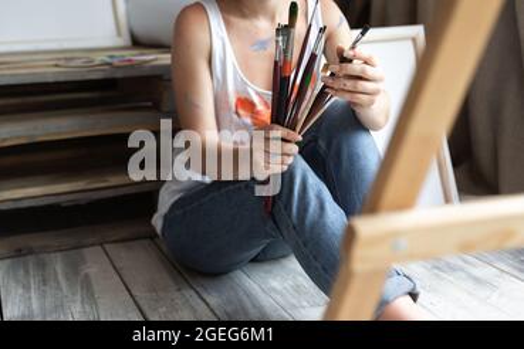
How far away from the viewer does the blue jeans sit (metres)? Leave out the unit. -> 2.39
